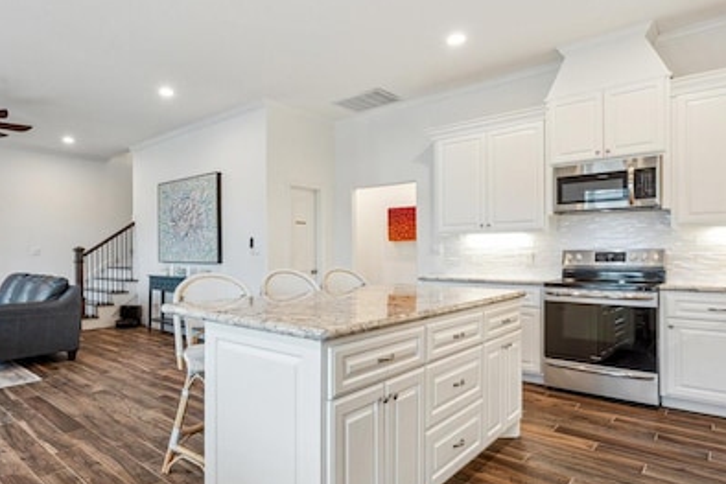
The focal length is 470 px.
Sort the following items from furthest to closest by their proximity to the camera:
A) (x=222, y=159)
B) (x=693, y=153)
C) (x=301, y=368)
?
(x=222, y=159) > (x=693, y=153) > (x=301, y=368)

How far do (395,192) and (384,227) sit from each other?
0.59 meters

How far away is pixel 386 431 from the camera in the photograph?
1.85m

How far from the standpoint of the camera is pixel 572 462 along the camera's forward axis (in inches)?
113

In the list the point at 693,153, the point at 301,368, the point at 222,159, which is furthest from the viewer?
the point at 222,159

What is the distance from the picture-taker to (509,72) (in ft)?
16.5

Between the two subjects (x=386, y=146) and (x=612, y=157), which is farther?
(x=386, y=146)

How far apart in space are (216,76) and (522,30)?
2.71m

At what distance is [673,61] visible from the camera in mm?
4380

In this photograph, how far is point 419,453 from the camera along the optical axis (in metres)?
2.07

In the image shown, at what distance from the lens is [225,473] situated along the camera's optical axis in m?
1.83

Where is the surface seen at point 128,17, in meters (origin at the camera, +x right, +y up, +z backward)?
(-1.74, 1.66, -3.27)

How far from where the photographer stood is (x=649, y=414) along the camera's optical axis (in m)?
3.79

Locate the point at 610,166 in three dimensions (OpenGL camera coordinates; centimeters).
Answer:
(192, 60, -429)

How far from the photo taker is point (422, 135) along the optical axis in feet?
18.6

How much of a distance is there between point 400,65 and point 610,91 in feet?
5.60

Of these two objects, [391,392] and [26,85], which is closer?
[391,392]

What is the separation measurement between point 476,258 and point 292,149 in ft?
8.02

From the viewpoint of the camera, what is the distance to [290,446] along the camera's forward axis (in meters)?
1.63

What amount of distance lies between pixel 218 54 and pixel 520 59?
8.99ft

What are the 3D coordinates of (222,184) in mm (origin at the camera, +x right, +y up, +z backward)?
(-1846, 734, -5877)

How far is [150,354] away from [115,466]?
9.45 ft

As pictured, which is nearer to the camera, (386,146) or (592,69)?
(592,69)
